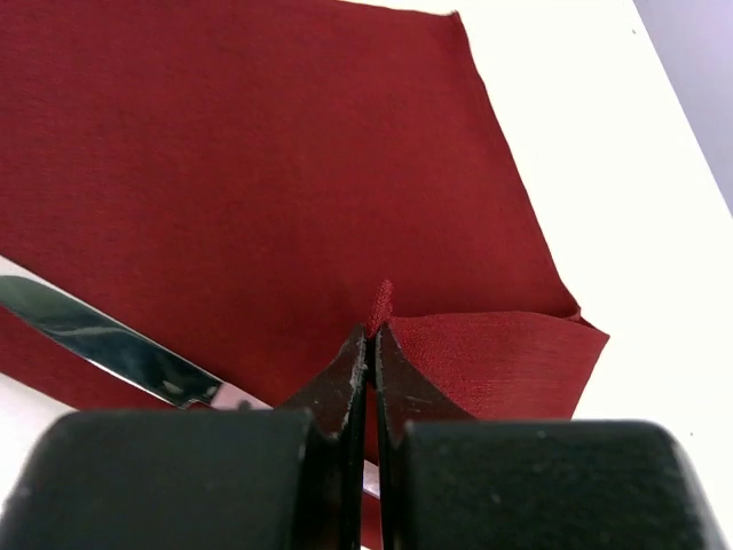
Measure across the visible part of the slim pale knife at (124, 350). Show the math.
Real size ≈ 1.8 cm
Edges: (111, 374), (135, 331)
Apparent size = √((135 − 111)² + (374 − 331)²) = 49 px
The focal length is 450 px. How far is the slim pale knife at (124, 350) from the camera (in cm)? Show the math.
Distance = focal length × real size ÷ apparent size = 450 × 1.8 ÷ 49 = 16.5 cm
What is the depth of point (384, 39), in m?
0.30
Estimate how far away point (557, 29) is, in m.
0.43
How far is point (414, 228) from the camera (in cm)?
26.7
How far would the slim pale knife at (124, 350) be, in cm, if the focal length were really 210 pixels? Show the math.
Distance = focal length × real size ÷ apparent size = 210 × 1.8 ÷ 49 = 7.7 cm
